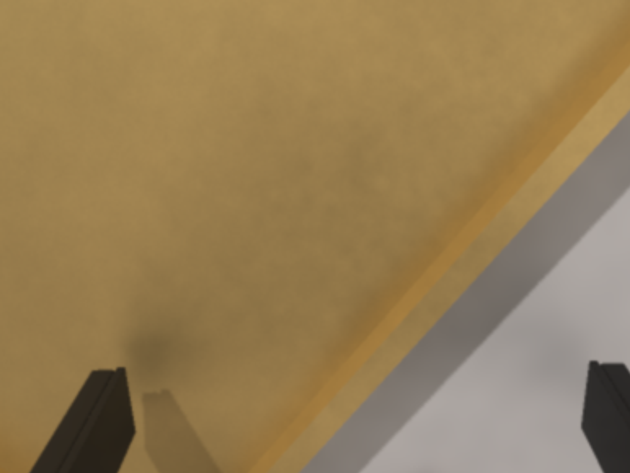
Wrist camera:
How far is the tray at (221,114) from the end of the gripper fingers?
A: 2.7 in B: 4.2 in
A

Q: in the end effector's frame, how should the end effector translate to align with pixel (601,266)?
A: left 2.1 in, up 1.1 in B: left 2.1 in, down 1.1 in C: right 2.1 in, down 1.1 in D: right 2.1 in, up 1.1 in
D

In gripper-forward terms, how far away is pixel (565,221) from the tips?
0.5 in

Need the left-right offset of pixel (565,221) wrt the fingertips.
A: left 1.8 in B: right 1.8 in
B

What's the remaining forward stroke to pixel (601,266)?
0.4 in

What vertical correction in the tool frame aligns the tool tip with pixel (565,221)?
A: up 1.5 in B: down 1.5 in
A

